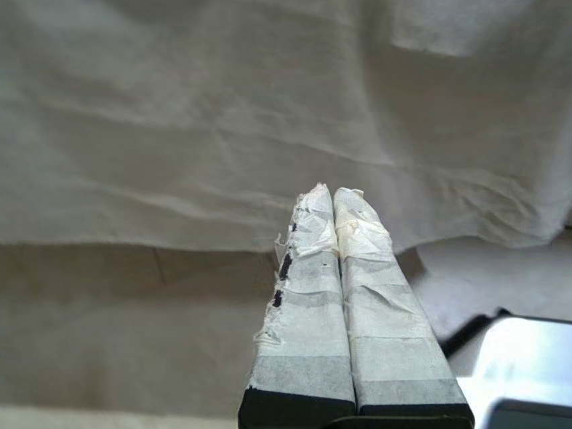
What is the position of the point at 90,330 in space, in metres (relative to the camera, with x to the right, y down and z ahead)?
(-0.309, 0.184, 0.687)

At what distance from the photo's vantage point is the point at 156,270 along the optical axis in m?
0.720

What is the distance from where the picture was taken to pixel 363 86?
351 mm

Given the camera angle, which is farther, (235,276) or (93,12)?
(235,276)

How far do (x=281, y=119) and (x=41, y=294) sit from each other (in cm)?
55.7

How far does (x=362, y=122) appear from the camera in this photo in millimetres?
370

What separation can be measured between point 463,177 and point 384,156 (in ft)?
0.280

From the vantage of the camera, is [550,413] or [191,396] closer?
[550,413]

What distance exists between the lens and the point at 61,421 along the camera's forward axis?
0.646 m

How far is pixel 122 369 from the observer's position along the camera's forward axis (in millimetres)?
672

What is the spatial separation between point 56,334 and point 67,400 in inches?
4.04

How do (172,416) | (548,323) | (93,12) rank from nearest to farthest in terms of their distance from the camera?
(93,12)
(548,323)
(172,416)

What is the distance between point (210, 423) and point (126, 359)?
16.5 centimetres

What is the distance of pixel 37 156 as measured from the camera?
1.257 ft

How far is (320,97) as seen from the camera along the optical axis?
355mm

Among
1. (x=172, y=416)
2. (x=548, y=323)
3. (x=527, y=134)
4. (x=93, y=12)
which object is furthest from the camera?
(x=172, y=416)

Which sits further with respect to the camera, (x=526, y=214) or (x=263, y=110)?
(x=526, y=214)

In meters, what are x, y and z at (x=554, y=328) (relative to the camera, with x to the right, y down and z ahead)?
(0.300, 0.127, 0.469)

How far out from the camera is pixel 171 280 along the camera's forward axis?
0.716 m

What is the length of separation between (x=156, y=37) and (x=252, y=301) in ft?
1.547

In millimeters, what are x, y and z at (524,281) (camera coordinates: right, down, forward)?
(406, 114, 723)

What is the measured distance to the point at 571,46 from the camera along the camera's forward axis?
1.067ft

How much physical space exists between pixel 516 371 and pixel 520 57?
31.7cm
